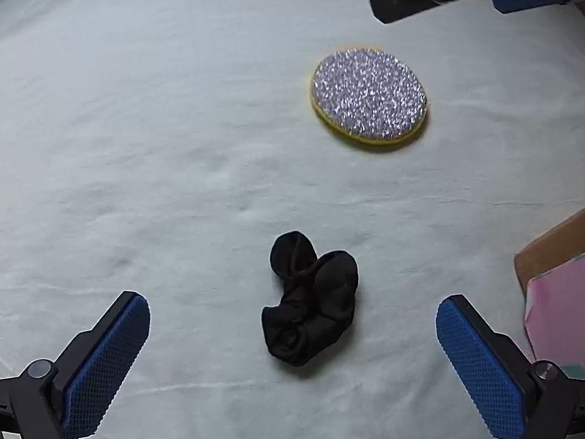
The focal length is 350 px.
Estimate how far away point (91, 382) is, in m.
0.067
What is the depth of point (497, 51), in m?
0.338
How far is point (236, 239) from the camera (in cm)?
22.8
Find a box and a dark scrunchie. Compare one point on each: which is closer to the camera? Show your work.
Box: pixel (578, 233), depth ≈ 17.6 cm
Dark scrunchie: pixel (314, 312), depth ≈ 20.4 cm
Comparison: 17.6 < 20.4
Answer: box
